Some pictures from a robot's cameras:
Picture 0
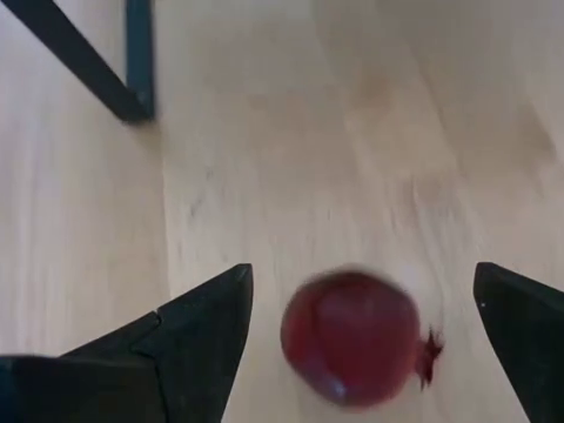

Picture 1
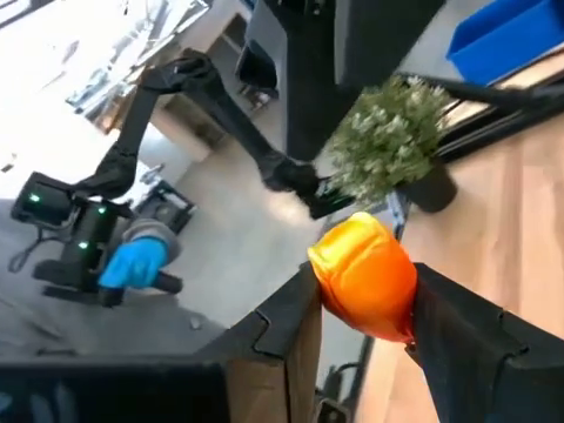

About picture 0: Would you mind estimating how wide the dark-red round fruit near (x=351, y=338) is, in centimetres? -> 4.5 cm
